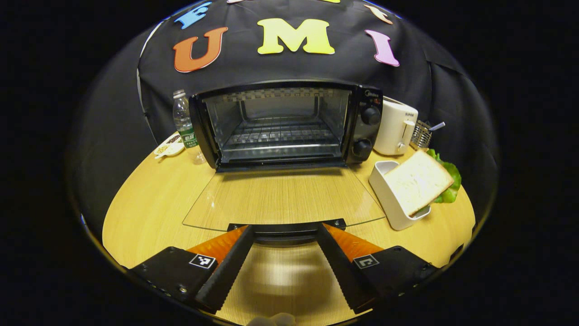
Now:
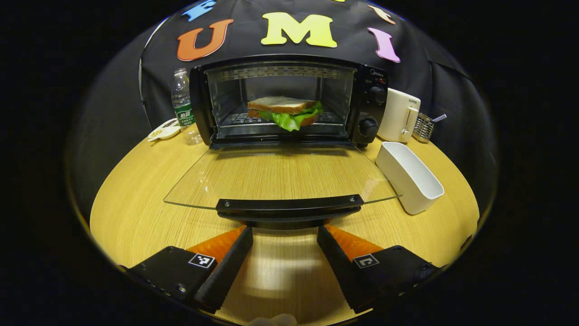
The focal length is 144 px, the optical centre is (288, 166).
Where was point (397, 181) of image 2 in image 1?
[384, 201]
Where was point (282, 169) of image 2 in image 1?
[281, 191]
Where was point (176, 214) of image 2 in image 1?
[192, 232]
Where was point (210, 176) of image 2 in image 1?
[218, 198]
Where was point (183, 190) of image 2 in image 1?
[196, 212]
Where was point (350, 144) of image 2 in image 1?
[344, 164]
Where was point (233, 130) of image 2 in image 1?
[235, 153]
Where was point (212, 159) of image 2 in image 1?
[219, 181]
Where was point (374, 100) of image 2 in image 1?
[368, 123]
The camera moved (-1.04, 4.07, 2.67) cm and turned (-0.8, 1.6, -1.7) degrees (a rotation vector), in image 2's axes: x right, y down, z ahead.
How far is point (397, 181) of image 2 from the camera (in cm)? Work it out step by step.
Match in image 1: (384, 201)
Lens distortion: too large to triangulate
Estimated depth ≈ 16.8 cm
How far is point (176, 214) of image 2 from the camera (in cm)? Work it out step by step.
Match in image 1: (192, 232)
Lens distortion: too large to triangulate
Estimated depth ≈ 14.8 cm
